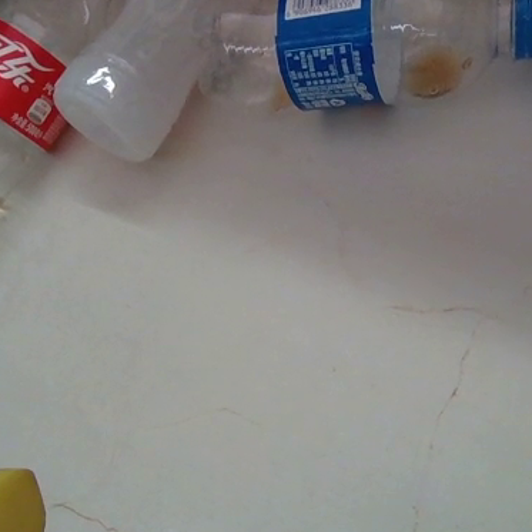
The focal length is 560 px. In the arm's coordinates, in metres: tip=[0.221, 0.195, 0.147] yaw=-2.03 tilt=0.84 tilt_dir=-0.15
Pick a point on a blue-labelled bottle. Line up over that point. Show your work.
Blue-labelled bottle: pixel (387, 22)
Spot straight below the gripper: (432, 493)
Error right in the image ~ 0.001 m
Error up in the image ~ 0.177 m
Image right, in the arm's axes = (cos(yaw), sin(yaw)) = (cos(-2.03), sin(-2.03)) = (-0.443, -0.896)
Image up, in the arm's axes = (-sin(yaw), cos(yaw)) = (0.896, -0.443)
Move = error right * image right + error up * image up = 0.001 * (-0.443, -0.896) + 0.177 * (0.896, -0.443) = (0.158, -0.079) m
Goal = tip + move = (0.221, 0.195) + (0.158, -0.079) = (0.379, 0.116) m
Distance to move = sqrt(0.158**2 + (-0.079)**2) = 0.177 m
Lined up to begin with (within 0.02 m)? 0.177 >= 0.02, so no
